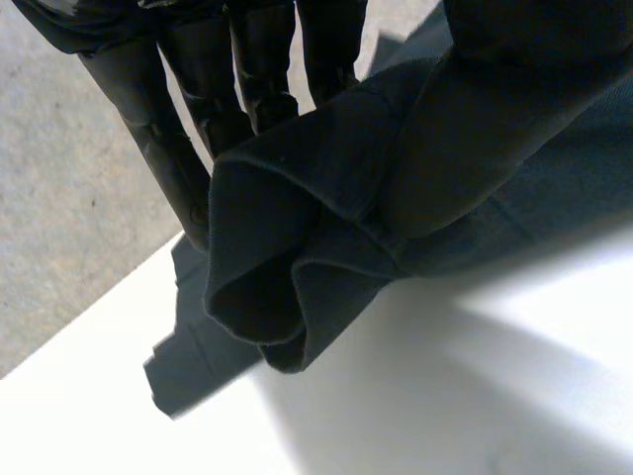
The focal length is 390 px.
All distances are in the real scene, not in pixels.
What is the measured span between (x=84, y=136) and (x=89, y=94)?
0.170 feet

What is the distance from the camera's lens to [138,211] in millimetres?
528

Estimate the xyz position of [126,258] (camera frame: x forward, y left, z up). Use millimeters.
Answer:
(529, 262, -25)

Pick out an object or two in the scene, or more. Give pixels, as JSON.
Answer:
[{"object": "cloth", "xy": [325, 218]}]

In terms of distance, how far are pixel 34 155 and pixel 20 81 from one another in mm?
84

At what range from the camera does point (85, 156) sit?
489mm

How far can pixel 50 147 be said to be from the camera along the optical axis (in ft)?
1.544

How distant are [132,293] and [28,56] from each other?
30.0cm

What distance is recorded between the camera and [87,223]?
19.73 inches

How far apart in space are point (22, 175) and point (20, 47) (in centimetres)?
14.5

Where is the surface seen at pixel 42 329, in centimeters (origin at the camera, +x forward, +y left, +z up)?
(49.5, 35.4, -11.3)

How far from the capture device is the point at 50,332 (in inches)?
19.68

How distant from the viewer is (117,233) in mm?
519

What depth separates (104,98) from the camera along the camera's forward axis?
48.9 cm

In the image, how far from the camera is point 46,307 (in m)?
0.494
